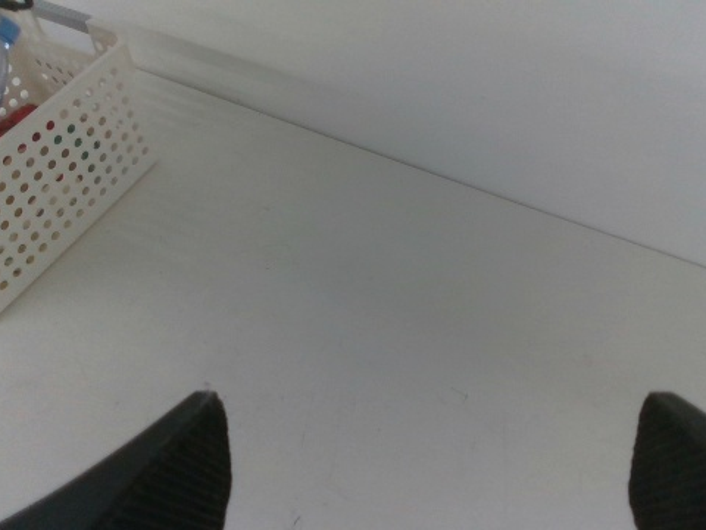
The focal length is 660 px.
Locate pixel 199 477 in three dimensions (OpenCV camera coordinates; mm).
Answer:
(-24, 33, 105)

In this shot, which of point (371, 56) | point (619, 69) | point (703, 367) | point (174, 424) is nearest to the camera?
point (174, 424)

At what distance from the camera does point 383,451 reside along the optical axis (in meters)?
0.51

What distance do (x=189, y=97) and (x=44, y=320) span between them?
0.32 m

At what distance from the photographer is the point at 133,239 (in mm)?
666

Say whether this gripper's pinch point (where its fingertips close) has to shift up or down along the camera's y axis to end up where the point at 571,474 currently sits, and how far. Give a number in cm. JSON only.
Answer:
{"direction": "down", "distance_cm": 12.5}

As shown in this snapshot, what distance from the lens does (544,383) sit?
53.9 centimetres

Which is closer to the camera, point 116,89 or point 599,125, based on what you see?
point 599,125

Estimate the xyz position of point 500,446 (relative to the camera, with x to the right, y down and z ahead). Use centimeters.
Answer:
(11.4, 14.0, 50.8)

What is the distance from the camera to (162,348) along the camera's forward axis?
1.917ft

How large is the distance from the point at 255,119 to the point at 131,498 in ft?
2.35

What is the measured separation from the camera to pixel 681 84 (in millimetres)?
482

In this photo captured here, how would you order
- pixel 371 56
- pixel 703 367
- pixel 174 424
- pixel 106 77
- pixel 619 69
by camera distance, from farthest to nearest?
1. pixel 371 56
2. pixel 106 77
3. pixel 703 367
4. pixel 619 69
5. pixel 174 424

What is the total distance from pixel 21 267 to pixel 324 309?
266mm

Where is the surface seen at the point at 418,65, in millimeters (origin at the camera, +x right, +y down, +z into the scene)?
(60, -182, 605)

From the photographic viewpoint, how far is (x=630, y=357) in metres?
0.55

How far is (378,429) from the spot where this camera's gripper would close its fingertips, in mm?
418

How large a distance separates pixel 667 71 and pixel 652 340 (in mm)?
222

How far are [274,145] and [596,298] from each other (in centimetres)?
37.8

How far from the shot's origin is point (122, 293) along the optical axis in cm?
62.4

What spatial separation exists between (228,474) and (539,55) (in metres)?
0.49

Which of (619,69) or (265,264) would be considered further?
(265,264)

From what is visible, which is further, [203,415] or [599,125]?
[599,125]

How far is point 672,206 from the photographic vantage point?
56.3cm

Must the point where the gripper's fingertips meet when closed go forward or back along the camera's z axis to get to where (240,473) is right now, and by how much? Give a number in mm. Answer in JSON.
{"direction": "forward", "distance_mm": 391}

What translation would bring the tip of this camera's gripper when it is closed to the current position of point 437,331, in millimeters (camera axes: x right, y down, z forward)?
(60, 27, 459)

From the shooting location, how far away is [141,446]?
0.10 meters
